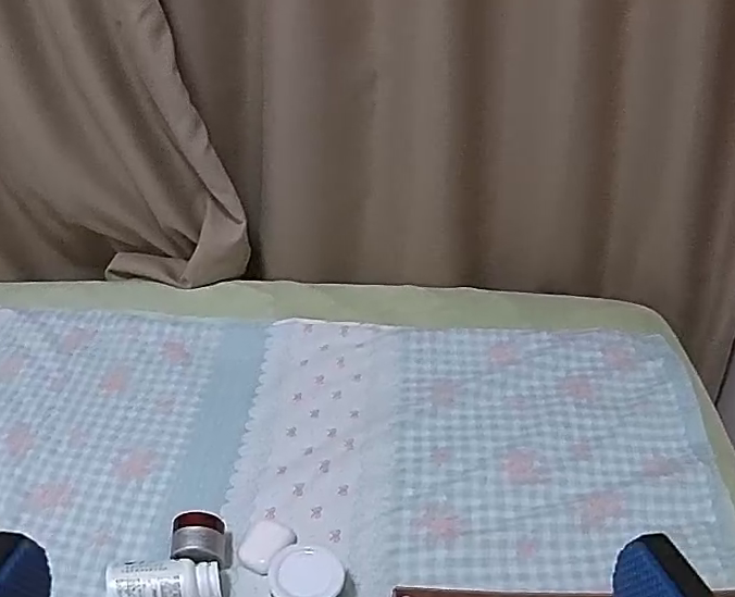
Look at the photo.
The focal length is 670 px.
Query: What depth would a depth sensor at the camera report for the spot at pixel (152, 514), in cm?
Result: about 65.3 cm
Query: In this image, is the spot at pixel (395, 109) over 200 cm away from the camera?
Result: no
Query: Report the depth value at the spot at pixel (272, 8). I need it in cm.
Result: about 84.3 cm
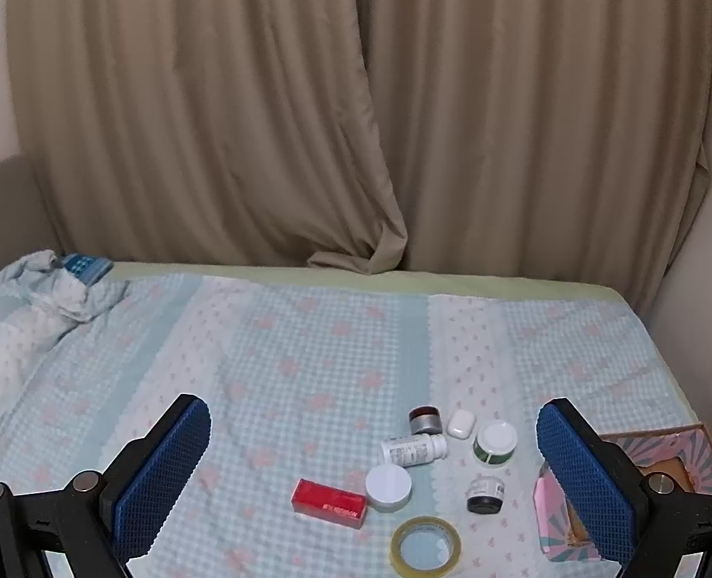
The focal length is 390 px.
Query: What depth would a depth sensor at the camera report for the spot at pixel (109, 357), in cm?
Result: about 78.3 cm
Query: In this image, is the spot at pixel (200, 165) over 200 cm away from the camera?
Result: no
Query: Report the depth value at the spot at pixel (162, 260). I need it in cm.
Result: about 116.2 cm
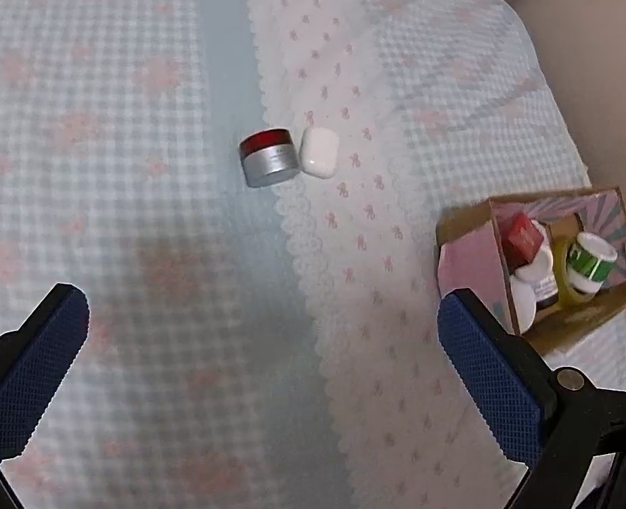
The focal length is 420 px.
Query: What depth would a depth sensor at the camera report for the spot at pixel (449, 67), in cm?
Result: about 56.2 cm
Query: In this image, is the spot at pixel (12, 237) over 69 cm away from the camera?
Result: no
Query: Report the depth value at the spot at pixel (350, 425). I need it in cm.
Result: about 38.9 cm
